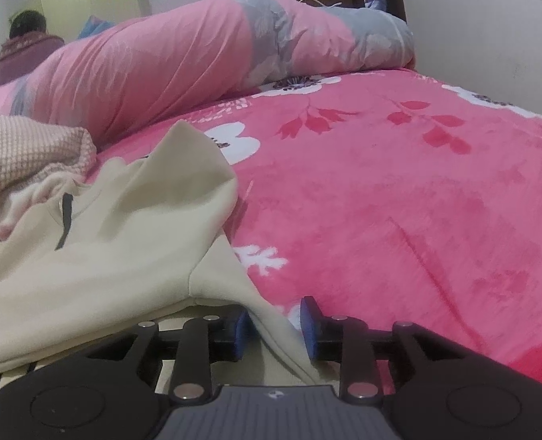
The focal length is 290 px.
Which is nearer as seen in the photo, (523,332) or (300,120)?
(523,332)

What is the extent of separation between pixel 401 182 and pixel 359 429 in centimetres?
23.1

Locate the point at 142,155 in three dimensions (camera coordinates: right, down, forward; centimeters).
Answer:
(-22.6, -11.5, 48.1)

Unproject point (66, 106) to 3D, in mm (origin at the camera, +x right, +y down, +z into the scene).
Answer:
(-452, -256, 509)

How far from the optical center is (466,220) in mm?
179

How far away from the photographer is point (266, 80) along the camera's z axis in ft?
2.214

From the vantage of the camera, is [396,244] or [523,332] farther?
[396,244]

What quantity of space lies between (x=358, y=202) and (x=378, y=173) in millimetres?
55

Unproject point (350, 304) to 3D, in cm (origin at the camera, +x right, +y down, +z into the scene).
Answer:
(4.1, 4.4, 14.8)

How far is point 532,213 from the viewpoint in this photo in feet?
0.537

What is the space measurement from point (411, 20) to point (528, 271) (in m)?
1.833

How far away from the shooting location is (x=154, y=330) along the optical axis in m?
0.081

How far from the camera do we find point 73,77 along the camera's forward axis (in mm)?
484

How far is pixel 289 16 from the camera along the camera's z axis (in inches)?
24.93

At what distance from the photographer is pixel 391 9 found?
1.476 meters

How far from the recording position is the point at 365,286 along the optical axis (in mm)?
156

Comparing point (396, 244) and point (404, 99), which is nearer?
point (396, 244)

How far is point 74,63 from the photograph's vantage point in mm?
478

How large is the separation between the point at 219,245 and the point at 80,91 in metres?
0.583

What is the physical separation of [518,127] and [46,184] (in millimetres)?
734

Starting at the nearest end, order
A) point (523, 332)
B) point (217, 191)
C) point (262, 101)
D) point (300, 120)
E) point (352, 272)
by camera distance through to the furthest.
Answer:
1. point (523, 332)
2. point (352, 272)
3. point (217, 191)
4. point (300, 120)
5. point (262, 101)

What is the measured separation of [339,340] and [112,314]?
0.388 ft

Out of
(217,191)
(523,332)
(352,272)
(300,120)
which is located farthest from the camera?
(300,120)
